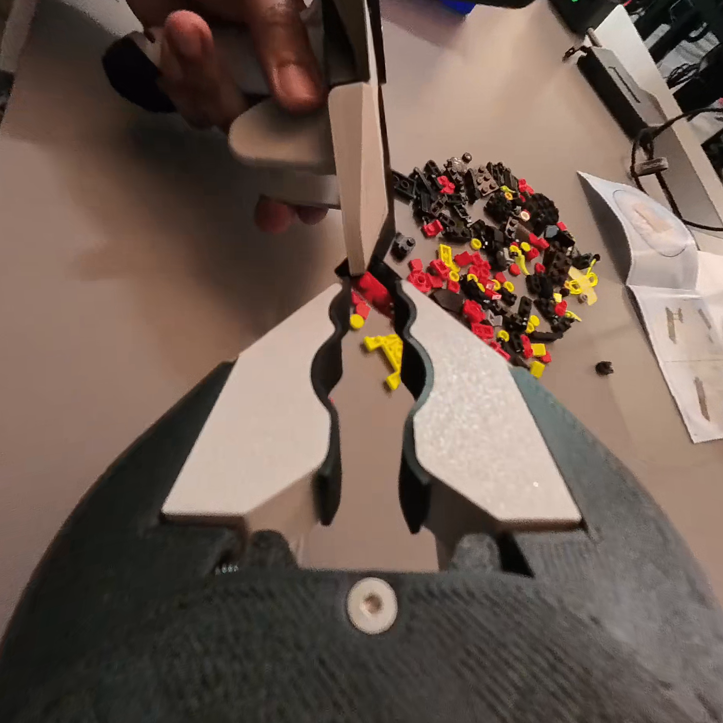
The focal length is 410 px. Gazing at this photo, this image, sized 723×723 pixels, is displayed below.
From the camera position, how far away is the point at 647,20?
6.269 feet

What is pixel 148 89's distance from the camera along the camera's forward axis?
0.593 ft

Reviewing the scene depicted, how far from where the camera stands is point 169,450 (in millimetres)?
77

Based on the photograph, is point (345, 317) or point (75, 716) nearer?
point (75, 716)

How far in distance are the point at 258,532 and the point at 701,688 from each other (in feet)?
0.187

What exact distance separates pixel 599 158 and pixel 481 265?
27.1cm

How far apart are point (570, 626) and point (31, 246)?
0.714 ft

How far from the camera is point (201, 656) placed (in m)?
0.050

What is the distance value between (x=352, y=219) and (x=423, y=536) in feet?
0.491

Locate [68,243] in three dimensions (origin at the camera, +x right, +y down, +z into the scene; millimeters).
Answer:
(-127, -52, 179)

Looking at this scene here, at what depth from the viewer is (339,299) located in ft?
0.394

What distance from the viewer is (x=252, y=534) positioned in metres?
0.067

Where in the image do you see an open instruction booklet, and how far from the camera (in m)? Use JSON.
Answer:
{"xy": [670, 307], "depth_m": 0.358}

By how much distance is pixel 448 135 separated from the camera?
0.319 meters

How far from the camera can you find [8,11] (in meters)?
0.917

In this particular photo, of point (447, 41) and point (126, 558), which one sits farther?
point (447, 41)

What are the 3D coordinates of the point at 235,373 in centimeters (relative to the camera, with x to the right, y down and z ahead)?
(-2.8, 0.2, 9.3)
